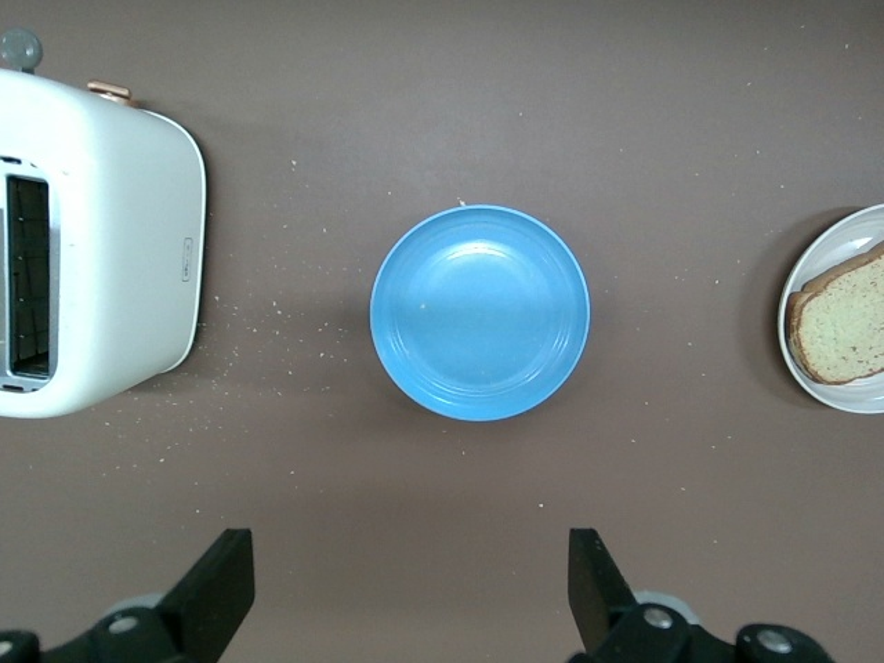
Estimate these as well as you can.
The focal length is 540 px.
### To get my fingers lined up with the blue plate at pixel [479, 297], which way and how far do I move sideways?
Right: 0.040 m.

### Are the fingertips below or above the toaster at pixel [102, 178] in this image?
Below.

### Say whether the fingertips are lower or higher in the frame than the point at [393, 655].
Higher.

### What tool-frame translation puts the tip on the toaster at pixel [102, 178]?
Left: 0.205 m / up: 0.146 m / forward: 0.180 m.

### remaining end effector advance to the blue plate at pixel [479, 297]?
Approximately 0.341 m.

